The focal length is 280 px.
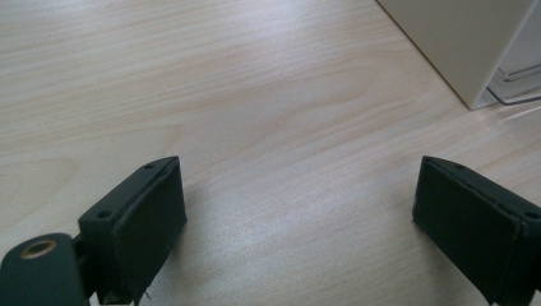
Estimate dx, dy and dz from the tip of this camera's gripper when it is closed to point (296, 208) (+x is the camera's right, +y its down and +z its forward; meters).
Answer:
(0.003, 0.018, 0.016)

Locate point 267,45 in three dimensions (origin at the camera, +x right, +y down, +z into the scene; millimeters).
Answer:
(-2, -72, 185)

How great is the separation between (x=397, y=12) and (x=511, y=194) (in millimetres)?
160

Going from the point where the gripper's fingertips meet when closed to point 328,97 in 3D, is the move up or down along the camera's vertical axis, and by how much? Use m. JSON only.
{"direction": "up", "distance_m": 0.040}

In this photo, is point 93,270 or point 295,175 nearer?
point 93,270

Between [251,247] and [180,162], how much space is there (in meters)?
0.057

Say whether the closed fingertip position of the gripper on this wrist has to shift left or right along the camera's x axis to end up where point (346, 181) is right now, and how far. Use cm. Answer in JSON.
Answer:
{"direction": "right", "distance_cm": 2.8}

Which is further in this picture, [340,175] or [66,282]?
[340,175]

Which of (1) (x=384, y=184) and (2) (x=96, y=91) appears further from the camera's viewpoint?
(2) (x=96, y=91)

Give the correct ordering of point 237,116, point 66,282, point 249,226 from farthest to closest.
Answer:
point 237,116 > point 249,226 > point 66,282

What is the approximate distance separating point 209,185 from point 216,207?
12 millimetres

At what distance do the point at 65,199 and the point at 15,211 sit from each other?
0.075ft

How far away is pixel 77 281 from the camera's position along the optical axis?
0.164ft

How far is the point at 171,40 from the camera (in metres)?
0.189

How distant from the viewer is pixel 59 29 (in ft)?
0.641

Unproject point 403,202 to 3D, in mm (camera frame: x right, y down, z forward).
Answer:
(63, 23, 131)

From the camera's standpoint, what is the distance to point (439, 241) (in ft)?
0.287

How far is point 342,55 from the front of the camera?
0.180 meters

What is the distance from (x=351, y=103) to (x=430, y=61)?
0.213 feet

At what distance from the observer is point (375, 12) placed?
0.663 feet

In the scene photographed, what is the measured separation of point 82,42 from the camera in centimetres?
18.9

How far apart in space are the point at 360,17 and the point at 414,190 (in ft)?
0.439

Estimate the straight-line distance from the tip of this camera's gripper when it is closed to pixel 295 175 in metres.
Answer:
0.025

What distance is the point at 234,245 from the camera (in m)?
0.122

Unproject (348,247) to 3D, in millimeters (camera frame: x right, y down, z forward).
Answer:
(34, 42, 121)

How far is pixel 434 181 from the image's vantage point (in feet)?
0.287

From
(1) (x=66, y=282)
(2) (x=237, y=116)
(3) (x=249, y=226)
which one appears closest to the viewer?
(1) (x=66, y=282)
